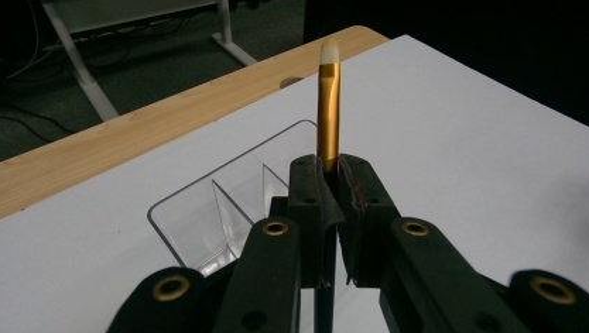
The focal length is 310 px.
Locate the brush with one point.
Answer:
[325,112]

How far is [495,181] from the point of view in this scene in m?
0.337

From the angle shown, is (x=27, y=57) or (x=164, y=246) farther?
(x=27, y=57)

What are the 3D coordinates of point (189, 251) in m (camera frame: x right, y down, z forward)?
(-0.076, 0.062, 0.224)

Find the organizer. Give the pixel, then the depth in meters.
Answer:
(211,209), 0.211 meters

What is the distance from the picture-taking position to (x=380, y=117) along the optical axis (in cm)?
39.4

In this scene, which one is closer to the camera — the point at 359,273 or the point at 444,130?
the point at 359,273

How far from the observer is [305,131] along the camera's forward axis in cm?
23.2

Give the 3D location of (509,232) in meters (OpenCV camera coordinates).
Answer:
(0.210, 0.064, 0.296)

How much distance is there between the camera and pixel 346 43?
0.552 metres

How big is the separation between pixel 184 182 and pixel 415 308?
281 millimetres

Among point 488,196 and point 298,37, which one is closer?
point 488,196

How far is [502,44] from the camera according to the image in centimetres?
68.7

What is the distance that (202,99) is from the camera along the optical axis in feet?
1.393

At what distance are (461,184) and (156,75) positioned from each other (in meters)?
1.573

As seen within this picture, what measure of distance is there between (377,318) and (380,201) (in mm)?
196

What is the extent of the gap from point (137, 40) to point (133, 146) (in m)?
1.705

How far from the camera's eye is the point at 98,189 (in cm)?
29.6

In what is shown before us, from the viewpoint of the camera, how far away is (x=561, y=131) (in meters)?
0.397
